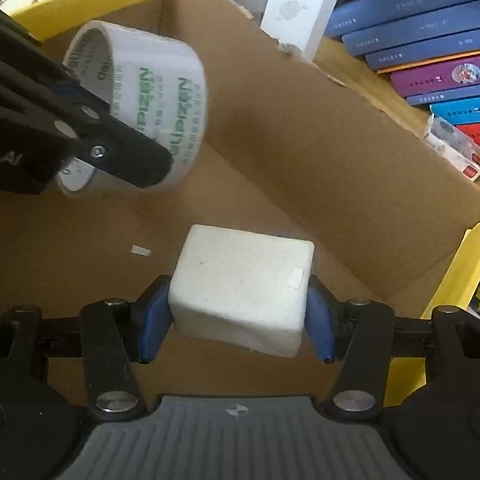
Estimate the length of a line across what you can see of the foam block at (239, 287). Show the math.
Physical span ≈ 4.1 cm
Opposite edges: (231, 343), (248, 232)
Span in pixels = sqrt((248 - 231)^2 + (343 - 232)^2) = 112 px
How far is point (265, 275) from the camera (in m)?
0.136
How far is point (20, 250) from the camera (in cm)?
22.1
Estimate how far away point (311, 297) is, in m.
0.124
